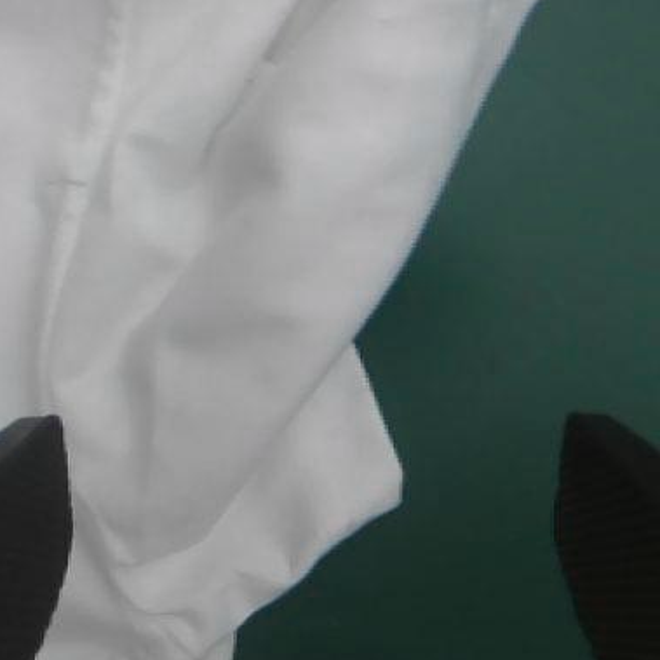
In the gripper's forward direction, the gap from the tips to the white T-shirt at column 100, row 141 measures 10.6 cm.
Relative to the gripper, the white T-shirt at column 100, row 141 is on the left.
